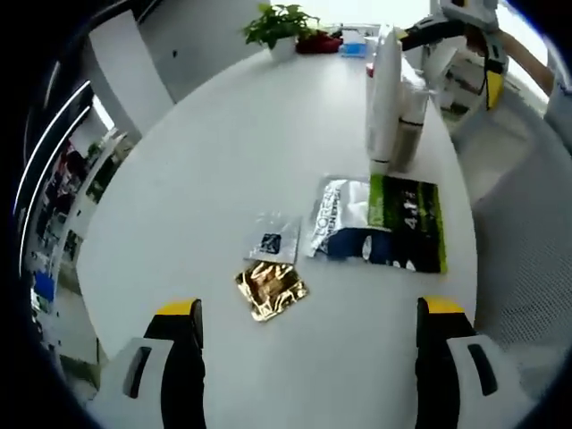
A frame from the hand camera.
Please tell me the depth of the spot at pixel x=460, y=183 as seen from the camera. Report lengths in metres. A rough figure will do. Depth: 0.20 metres.
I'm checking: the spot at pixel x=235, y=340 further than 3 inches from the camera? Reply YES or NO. YES.
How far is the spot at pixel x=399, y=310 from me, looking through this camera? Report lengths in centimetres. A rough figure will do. Maybe 15 centimetres.
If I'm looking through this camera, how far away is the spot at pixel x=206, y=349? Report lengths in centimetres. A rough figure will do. It's about 16 centimetres away.
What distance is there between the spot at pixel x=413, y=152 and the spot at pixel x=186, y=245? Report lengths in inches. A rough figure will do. Estimated: 13 inches.
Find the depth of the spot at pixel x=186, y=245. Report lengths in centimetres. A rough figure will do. I'd say 23 centimetres.
